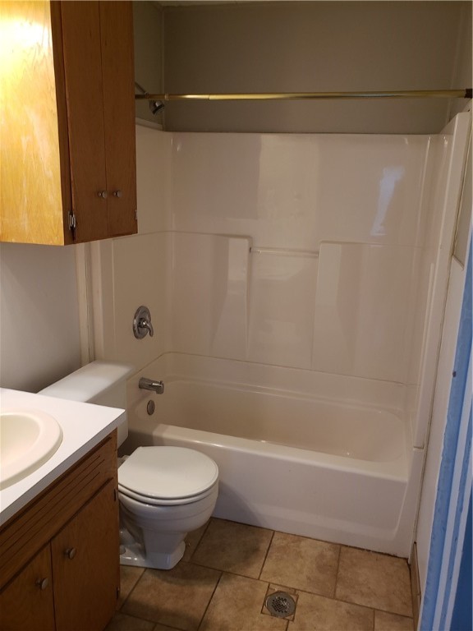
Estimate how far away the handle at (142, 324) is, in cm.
250.7
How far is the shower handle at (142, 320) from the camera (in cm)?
250.7
